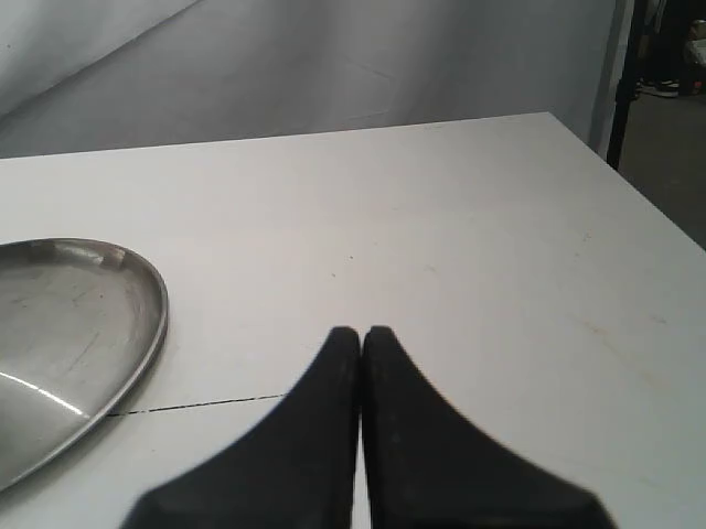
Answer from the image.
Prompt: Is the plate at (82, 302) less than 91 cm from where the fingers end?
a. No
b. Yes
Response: b

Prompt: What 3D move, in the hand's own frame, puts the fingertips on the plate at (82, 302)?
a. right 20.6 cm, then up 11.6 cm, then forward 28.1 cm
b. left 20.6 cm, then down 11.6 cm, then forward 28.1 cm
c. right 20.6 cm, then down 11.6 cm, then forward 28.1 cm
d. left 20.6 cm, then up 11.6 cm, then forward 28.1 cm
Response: b

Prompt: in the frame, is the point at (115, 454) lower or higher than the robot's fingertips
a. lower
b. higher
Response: a

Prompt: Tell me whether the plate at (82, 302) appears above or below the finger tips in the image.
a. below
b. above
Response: b

